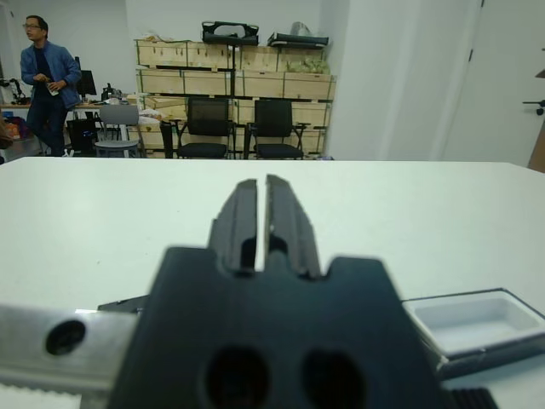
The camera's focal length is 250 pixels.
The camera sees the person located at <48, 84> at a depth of 91.6 inches.
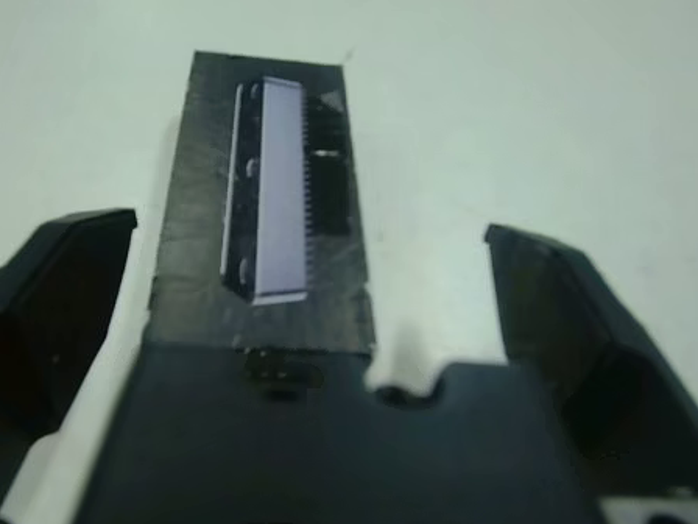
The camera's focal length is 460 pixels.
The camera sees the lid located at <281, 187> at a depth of 5.4 inches.
